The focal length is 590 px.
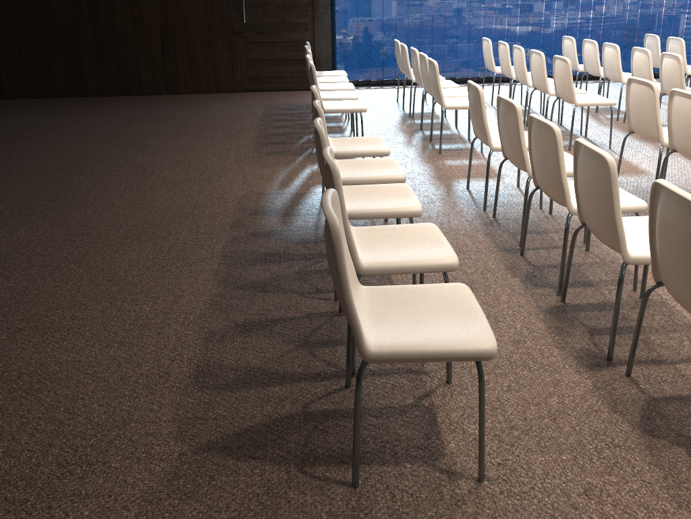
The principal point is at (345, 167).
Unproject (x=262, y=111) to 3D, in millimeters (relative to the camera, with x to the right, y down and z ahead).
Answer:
(-1128, -759, 8002)

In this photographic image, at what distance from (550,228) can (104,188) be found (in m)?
3.54

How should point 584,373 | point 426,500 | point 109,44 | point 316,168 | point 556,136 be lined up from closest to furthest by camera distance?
point 426,500 < point 584,373 < point 556,136 < point 316,168 < point 109,44

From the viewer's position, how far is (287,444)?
2.10 metres

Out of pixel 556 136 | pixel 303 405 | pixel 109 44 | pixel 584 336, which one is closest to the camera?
pixel 303 405

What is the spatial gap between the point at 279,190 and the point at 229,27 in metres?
5.23

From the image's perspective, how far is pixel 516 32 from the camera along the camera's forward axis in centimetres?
985

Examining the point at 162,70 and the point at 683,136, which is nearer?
the point at 683,136

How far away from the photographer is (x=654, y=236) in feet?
7.20

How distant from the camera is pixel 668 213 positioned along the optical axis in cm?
199

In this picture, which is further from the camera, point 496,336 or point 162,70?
point 162,70

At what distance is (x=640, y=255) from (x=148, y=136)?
555 cm

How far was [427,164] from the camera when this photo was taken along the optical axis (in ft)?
17.9

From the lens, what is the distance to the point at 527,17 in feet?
32.1

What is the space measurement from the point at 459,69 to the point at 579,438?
8.32 meters

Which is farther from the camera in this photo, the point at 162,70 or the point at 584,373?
the point at 162,70

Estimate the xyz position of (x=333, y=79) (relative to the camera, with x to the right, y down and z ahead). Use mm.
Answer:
(-161, -1143, 7640)

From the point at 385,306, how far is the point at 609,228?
106 centimetres

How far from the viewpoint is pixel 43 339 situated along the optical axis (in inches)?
109

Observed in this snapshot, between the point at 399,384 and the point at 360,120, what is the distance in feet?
16.9

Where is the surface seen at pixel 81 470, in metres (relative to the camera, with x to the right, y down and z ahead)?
(-0.89, 1.02, 2.00)

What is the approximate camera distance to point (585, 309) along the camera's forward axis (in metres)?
2.95

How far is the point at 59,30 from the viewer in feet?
29.9
